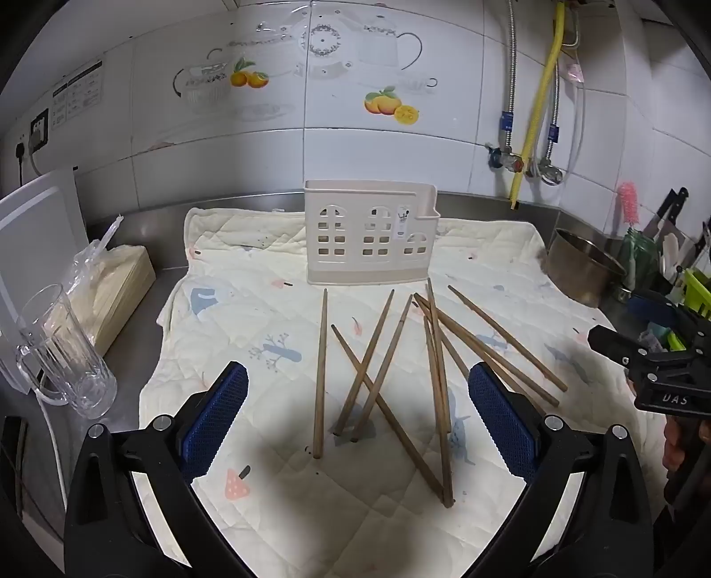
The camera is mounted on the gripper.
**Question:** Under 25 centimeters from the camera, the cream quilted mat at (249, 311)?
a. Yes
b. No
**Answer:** b.

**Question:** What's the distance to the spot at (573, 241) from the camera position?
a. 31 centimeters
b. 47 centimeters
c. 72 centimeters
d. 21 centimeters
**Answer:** b.

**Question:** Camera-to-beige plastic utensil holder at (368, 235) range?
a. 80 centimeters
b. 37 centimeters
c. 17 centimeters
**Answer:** b.

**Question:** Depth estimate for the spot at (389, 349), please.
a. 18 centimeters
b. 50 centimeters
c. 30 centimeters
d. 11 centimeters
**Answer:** c.

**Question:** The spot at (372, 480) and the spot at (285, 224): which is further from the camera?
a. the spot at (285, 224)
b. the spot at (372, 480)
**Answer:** a.

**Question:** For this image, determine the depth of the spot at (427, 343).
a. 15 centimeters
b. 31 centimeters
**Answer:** b.

